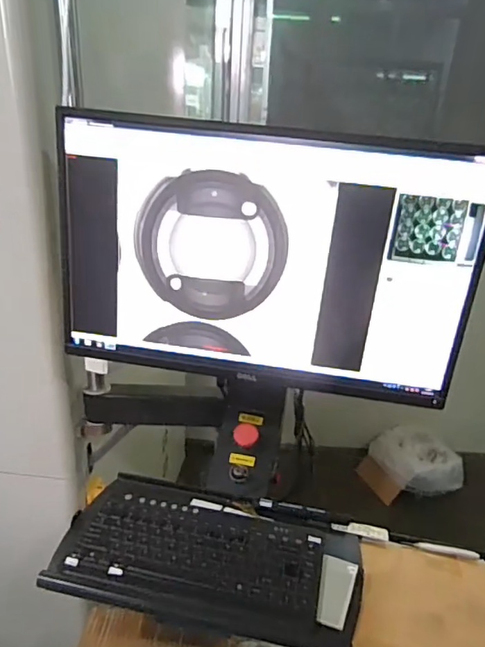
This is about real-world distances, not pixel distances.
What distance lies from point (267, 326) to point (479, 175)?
0.308 metres

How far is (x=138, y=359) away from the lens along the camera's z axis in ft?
2.618

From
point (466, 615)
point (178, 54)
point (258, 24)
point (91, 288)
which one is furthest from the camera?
point (258, 24)

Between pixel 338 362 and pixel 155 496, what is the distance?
32.3 cm

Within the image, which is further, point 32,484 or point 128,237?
point 32,484

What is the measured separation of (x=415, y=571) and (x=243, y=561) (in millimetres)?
239

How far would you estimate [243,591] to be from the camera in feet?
1.948

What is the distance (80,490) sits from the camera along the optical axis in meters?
0.981

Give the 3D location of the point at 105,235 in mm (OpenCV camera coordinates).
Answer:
(-185, -114, 733)

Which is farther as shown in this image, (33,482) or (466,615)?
(33,482)

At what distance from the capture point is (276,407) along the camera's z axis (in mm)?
882

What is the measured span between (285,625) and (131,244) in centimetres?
51.9

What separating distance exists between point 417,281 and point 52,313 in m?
0.547

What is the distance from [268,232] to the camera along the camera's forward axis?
27.63 inches

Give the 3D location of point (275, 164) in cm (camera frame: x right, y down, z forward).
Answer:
(4.0, -19.1, 69.2)

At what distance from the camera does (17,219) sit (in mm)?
804

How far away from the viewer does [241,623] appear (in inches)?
22.63

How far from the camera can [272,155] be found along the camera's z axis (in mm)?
696

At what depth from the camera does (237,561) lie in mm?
628

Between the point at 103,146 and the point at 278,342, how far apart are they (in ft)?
1.099

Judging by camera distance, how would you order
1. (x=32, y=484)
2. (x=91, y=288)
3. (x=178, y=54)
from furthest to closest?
(x=178, y=54)
(x=32, y=484)
(x=91, y=288)

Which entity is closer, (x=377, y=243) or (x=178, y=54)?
(x=377, y=243)

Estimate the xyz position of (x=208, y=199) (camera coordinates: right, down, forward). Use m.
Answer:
(-0.044, -0.154, 0.705)
